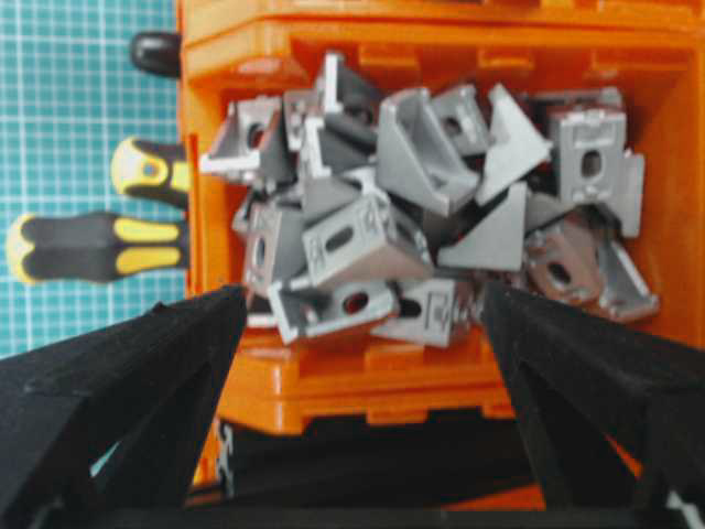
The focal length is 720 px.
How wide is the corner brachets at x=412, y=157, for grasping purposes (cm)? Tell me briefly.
Edge to edge, the corner brachets at x=412, y=157 spans 2.6 cm.
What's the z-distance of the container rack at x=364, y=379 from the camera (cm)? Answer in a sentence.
In this image, the depth of the container rack at x=364, y=379 is roughly 20.7 cm.
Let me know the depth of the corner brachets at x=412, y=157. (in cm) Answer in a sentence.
From the lens, the corner brachets at x=412, y=157 is about 21.7 cm away.
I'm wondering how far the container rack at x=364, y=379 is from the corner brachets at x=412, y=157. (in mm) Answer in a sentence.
The 3D distance between the corner brachets at x=412, y=157 and the container rack at x=364, y=379 comes to 68 mm.
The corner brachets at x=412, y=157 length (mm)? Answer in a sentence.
At full length, the corner brachets at x=412, y=157 measures close to 39 mm.
